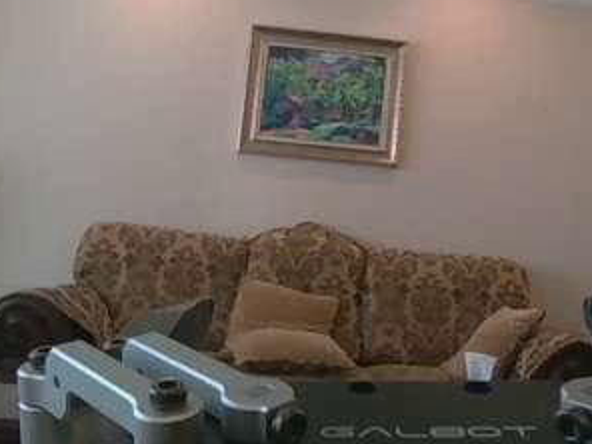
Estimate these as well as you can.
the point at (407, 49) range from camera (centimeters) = 403.2
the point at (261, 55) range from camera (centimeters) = 403.1
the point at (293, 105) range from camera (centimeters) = 402.4
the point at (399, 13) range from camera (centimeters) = 406.4
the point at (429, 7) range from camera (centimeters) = 406.7
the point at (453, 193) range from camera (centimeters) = 401.7
